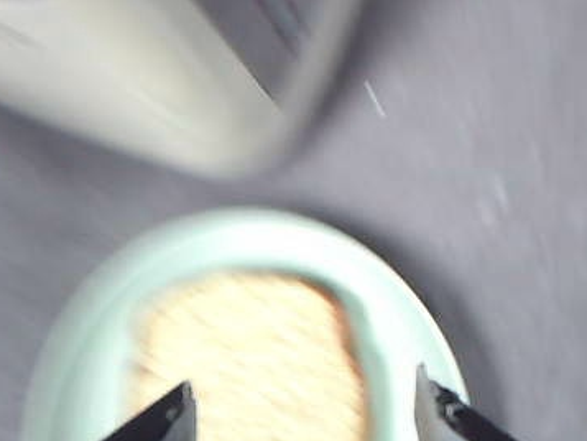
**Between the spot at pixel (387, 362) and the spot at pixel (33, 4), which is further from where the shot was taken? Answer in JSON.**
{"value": "spot at pixel (387, 362)"}

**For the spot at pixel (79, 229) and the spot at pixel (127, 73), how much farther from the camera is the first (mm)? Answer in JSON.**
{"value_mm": 132}

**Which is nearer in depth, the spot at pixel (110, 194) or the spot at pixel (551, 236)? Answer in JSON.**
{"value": "spot at pixel (551, 236)"}

